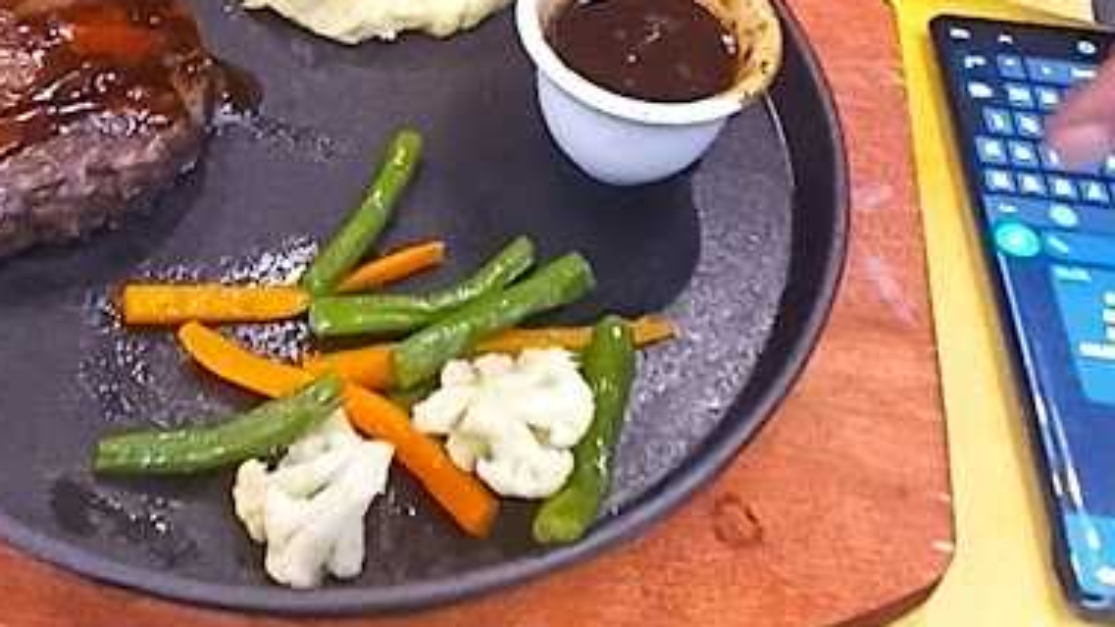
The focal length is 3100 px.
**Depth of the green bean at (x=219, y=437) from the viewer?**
Measured from the camera, the green bean at (x=219, y=437) is 65.7 cm away.

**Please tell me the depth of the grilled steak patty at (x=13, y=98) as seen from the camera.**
Seen from the camera, the grilled steak patty at (x=13, y=98) lies at a depth of 71.0 cm.

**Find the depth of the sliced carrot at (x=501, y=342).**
By my estimate, the sliced carrot at (x=501, y=342) is 68.7 cm from the camera.

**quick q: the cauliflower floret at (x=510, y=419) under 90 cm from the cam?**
yes

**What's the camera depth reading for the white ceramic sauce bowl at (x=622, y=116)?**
Measured from the camera, the white ceramic sauce bowl at (x=622, y=116) is 70.4 cm away.

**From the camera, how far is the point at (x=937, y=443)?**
From where the picture was taken, the point at (x=937, y=443) is about 67.9 cm away.

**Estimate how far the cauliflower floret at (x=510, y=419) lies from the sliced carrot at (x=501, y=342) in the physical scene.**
The distance of the sliced carrot at (x=501, y=342) from the cauliflower floret at (x=510, y=419) is about 3.4 cm.

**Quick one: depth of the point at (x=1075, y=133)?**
Seen from the camera, the point at (x=1075, y=133) lies at a depth of 73.2 cm.

